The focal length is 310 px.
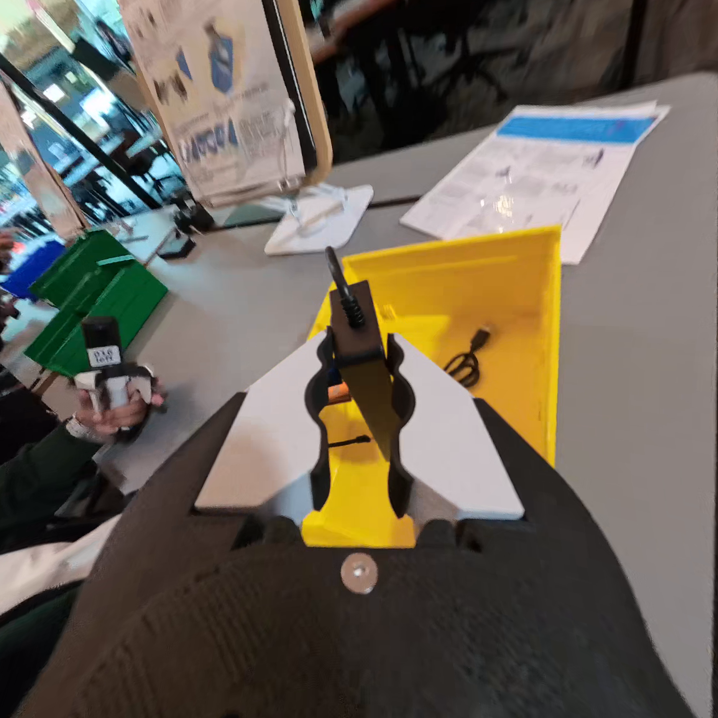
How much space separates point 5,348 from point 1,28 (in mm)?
6240

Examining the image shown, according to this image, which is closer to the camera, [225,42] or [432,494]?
[432,494]

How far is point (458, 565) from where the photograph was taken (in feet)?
0.166

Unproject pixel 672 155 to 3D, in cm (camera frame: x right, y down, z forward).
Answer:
(35.6, -23.2, 34.7)

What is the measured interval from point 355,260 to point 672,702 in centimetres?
34.2

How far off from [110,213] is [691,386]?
19.796 feet

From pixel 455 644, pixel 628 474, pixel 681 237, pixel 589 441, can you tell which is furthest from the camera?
pixel 681 237

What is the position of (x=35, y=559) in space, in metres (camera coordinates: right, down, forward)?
(-0.402, 0.249, 0.389)

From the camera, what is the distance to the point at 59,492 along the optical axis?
0.514m

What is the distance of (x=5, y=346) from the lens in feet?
4.003

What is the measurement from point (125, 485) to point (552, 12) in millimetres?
3529

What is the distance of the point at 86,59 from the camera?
6.819 feet

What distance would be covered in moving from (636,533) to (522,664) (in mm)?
257

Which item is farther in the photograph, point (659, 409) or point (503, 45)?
point (503, 45)

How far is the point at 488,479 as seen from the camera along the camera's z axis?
0.069 metres

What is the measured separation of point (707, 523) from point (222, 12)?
0.662 metres

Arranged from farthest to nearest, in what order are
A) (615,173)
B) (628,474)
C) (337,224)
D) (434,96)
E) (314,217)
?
1. (434,96)
2. (314,217)
3. (337,224)
4. (615,173)
5. (628,474)

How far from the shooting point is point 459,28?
5.667ft

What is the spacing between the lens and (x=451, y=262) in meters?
0.304

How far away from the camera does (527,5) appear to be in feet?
7.700

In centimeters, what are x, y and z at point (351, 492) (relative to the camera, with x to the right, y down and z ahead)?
(-0.7, 13.6, 31.6)

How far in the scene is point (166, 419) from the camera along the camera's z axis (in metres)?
0.524

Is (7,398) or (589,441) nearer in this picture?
(589,441)
